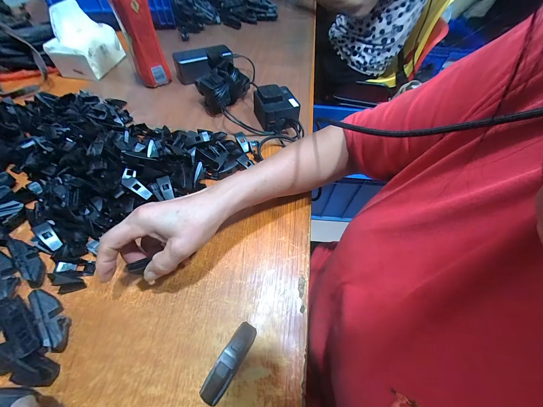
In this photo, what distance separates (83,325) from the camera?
253 mm

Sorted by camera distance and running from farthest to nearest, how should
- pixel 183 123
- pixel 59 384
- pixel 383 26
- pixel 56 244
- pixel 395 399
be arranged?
pixel 383 26 → pixel 183 123 → pixel 56 244 → pixel 59 384 → pixel 395 399

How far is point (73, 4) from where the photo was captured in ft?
1.71

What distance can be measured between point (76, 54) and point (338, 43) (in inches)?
35.75

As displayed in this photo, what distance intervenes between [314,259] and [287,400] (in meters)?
0.28

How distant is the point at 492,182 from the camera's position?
16.1 cm

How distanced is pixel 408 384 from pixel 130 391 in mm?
252

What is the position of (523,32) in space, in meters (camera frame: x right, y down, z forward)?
(0.175, -0.119, 0.159)

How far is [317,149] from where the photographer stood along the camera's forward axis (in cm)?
30.2

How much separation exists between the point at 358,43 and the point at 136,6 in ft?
2.67

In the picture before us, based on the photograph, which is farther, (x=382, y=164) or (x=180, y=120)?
(x=180, y=120)

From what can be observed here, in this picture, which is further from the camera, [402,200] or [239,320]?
[239,320]

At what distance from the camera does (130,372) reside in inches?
9.15

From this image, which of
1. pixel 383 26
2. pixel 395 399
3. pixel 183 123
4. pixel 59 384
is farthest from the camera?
pixel 383 26

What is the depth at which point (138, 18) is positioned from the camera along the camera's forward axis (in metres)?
0.43

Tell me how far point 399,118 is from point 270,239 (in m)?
0.21

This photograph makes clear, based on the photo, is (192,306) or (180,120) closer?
(192,306)

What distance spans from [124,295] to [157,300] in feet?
0.13

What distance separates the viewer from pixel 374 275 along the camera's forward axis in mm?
233

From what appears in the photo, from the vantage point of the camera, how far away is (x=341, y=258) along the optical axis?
11.12 inches

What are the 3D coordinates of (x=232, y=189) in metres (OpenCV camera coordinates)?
(-0.044, -0.016, 0.257)

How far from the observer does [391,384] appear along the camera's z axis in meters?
0.19

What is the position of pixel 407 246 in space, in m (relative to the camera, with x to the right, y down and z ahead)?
(0.124, 0.039, 0.208)
